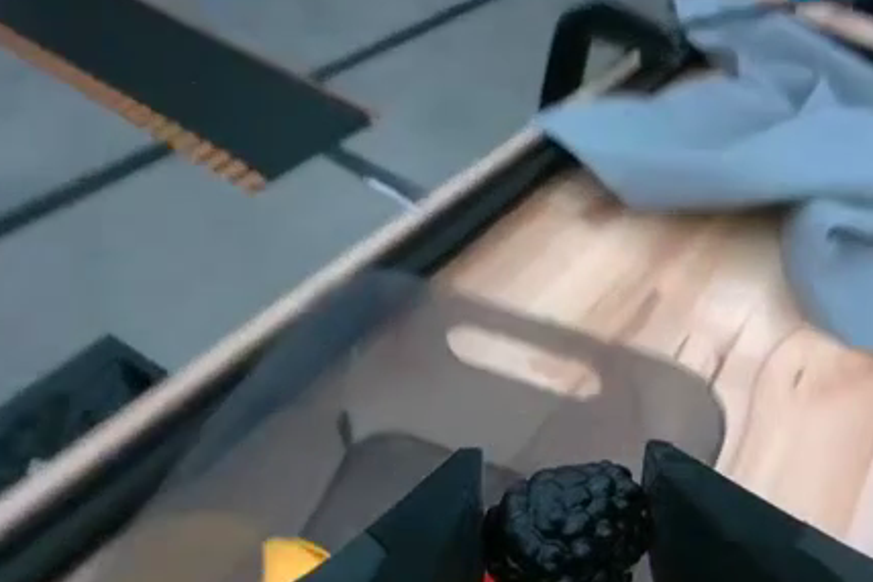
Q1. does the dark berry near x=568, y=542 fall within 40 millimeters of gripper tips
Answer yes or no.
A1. yes

